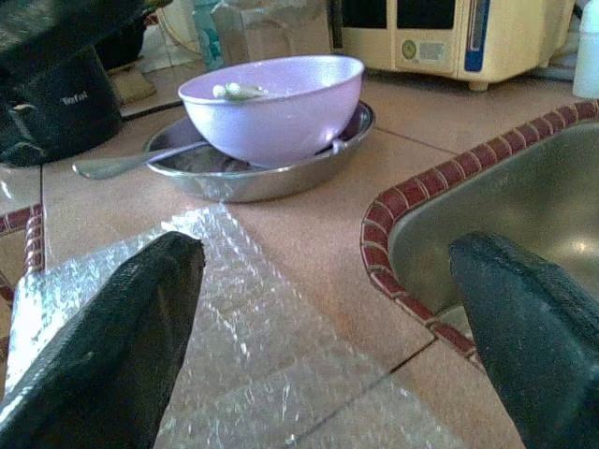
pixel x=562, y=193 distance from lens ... 35.0 centimeters
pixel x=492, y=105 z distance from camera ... 36.5 centimeters
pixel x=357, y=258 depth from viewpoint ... 20.2 centimeters
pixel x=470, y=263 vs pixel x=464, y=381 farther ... pixel x=464, y=381
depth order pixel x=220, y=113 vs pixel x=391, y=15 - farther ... pixel x=391, y=15
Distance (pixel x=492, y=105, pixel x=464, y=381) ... 31.2 centimeters
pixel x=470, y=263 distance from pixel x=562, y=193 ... 33.5 centimeters
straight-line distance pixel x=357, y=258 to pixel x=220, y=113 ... 13.5 centimeters
